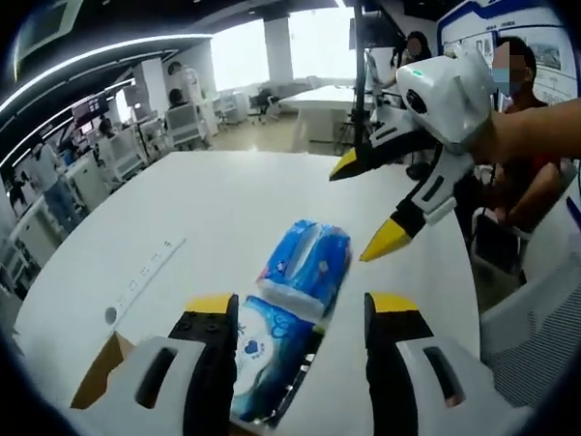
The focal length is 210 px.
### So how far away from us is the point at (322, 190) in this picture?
48.8 cm

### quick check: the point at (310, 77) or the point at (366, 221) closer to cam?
The point at (366, 221)

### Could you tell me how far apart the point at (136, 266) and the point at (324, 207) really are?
43.6 cm

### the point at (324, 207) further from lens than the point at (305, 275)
Yes

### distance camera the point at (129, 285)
30.1 cm

